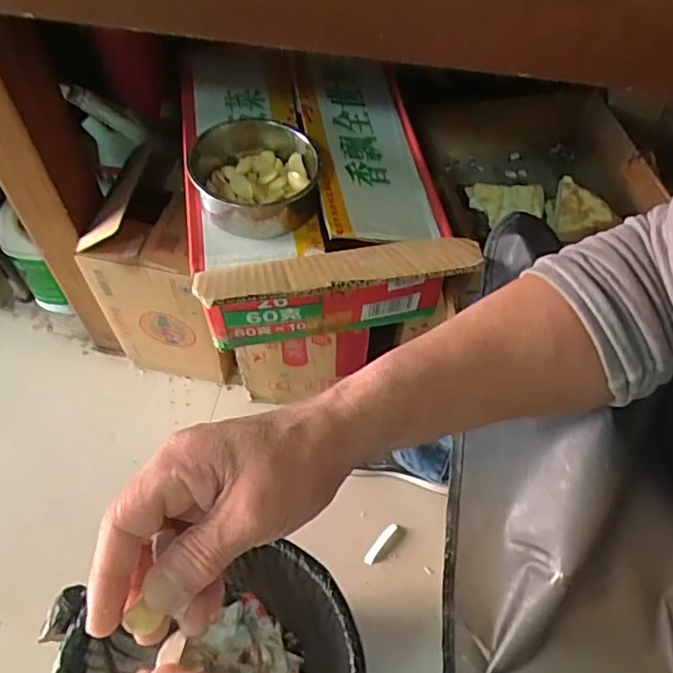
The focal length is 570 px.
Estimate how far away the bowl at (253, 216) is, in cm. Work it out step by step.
Edge pixels: (187, 169), (319, 169)
Physical span ≈ 13.6 cm
Span in the image = 319 - 187 = 132 px
Depth = focal length · physical span / span in the image = 570 · 13.6 / 132 = 58.7 cm
